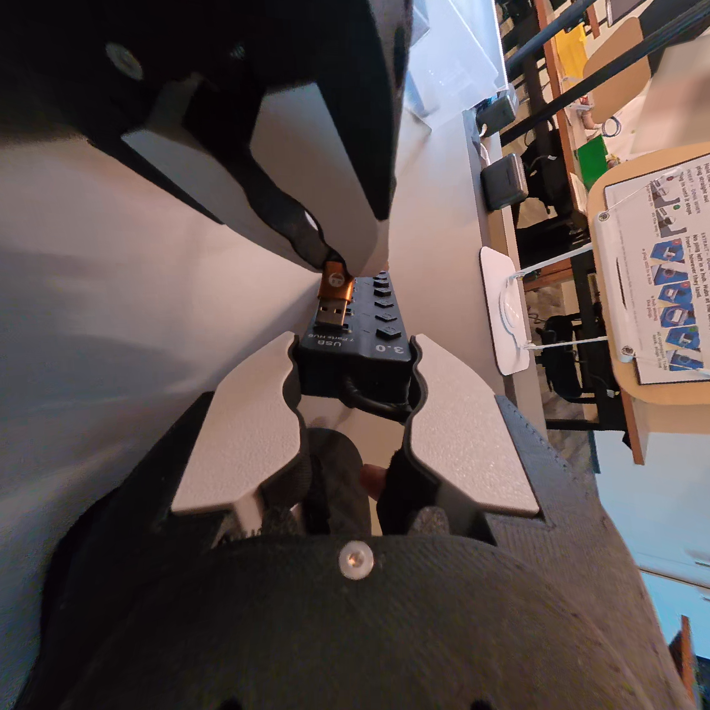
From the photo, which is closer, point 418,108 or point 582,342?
point 418,108

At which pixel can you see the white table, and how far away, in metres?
(115,307), 0.159 metres

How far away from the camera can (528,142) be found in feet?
7.14

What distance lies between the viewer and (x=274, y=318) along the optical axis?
22.3 centimetres

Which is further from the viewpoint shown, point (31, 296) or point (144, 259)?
point (144, 259)

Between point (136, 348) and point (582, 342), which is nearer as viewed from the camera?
point (136, 348)

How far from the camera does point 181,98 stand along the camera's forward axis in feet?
0.25

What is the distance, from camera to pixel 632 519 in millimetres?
3622

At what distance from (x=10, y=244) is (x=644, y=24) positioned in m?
2.27

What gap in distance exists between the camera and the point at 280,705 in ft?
0.12

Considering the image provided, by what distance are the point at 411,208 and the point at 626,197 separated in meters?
0.31

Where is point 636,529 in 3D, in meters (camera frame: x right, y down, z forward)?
(3.397, 2.103, 3.593)

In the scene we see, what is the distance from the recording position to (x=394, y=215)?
1.146 ft

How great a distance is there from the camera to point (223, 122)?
0.08m

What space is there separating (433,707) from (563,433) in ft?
12.88

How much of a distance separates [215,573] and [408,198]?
412 millimetres

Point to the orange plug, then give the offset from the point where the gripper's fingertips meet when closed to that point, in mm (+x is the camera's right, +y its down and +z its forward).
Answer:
(336,286), offset (-8, -22, -13)

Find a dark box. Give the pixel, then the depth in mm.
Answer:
[503, 188], 535 mm

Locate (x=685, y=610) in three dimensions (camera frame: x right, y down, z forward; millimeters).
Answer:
(3686, 2846, 3320)

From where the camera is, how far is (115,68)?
0.06 m
